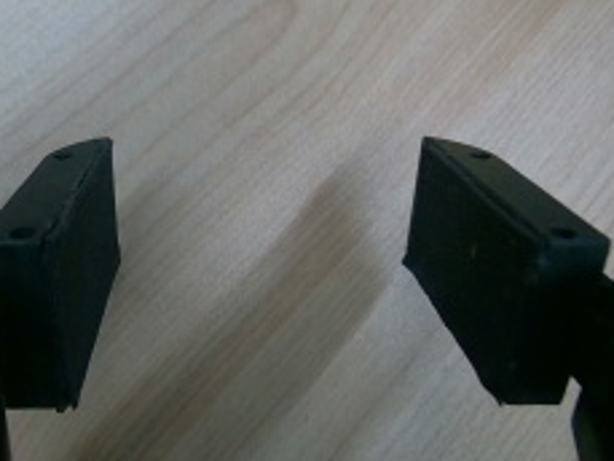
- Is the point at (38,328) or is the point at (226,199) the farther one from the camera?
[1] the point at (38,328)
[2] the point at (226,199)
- 2
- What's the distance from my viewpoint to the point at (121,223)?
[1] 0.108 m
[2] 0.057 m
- 1
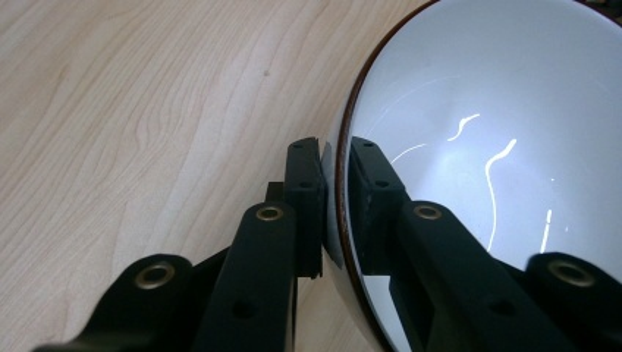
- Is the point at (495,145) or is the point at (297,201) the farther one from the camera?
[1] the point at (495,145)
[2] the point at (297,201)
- 1
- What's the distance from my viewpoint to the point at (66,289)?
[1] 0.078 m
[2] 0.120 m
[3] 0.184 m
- 3
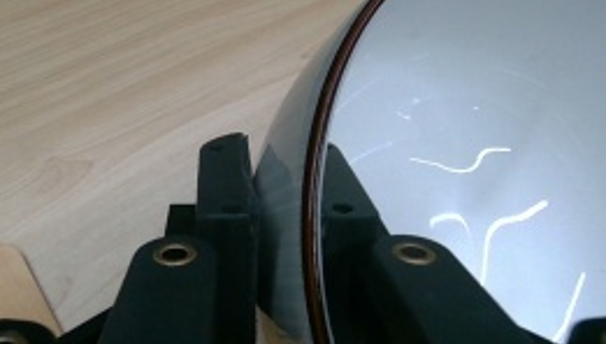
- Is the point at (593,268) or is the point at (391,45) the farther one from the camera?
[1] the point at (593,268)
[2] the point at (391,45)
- 1
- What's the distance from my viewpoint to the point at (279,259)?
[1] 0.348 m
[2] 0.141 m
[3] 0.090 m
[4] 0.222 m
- 3
